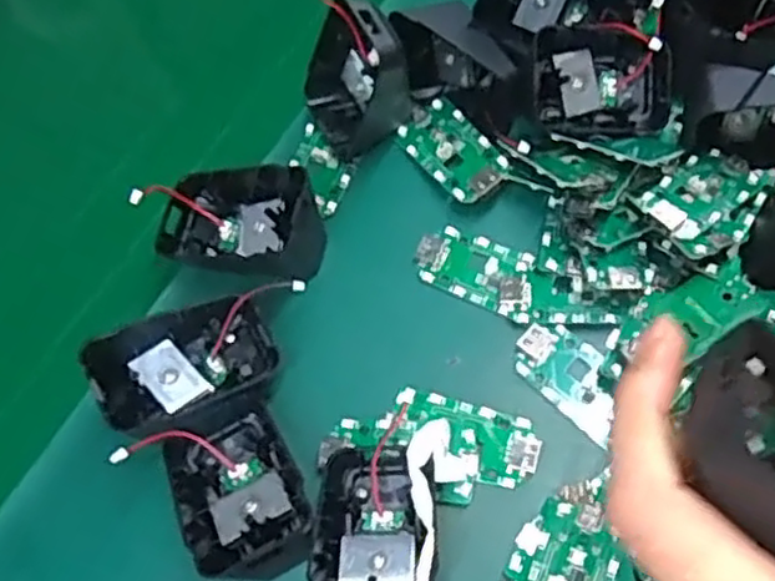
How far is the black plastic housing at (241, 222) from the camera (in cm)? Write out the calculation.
Endpoints: (156, 236), (326, 235)
Actual span ≈ 7.5 cm
Span in pixels = √((326 − 156)² + (236 − 235)²) = 170 px
Focal length ≈ 820 px
Distance from the camera = focal length × actual span / span in pixels = 820 × 7.5 / 170 = 36.2 cm
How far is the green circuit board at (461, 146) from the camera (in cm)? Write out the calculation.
Endpoints: (412, 113), (495, 192)
Actual span ≈ 5.4 cm
Span in pixels = √((495 − 412)² + (192 − 113)²) = 115 px
Distance from the camera = focal length × actual span / span in pixels = 820 × 5.4 / 115 = 38.5 cm
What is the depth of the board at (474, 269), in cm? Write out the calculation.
Endpoints: (417, 247), (533, 292)
Actual span ≈ 5.6 cm
Span in pixels = √((533 − 417)² + (292 − 247)²) = 124 px
Distance from the camera = focal length × actual span / span in pixels = 820 × 5.6 / 124 = 37.0 cm
